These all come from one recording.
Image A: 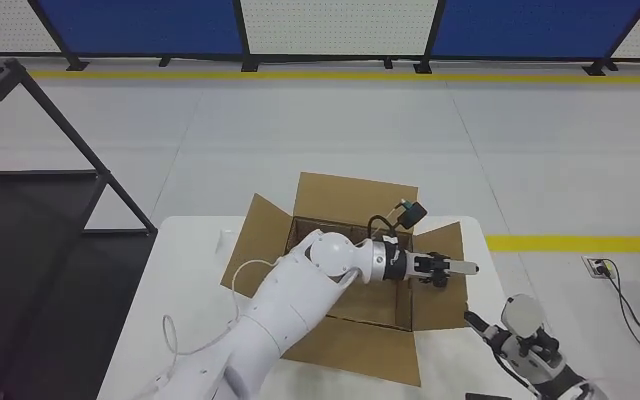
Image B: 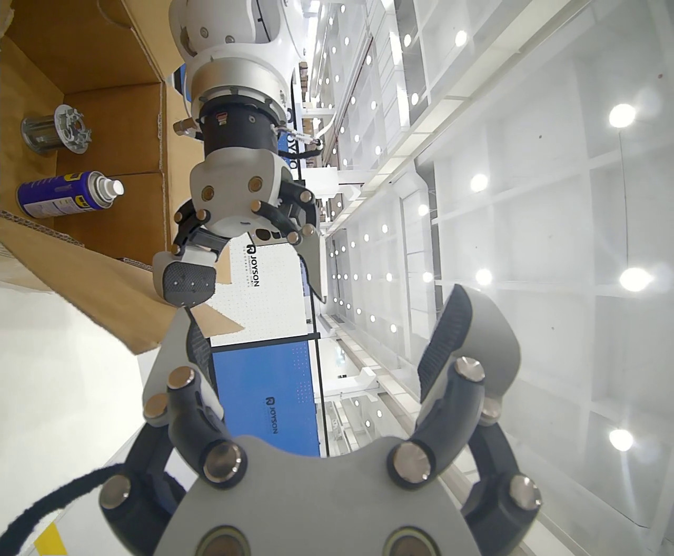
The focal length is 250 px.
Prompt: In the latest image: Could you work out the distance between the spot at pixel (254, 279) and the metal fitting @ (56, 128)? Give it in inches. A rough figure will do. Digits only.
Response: 87

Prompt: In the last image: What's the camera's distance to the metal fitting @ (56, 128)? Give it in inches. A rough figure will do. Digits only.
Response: 11

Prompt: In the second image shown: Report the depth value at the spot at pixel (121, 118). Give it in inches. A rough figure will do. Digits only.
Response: 14

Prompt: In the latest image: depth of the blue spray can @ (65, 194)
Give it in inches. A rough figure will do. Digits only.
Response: 11

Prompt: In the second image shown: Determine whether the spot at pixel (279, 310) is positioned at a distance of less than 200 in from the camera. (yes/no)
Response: yes

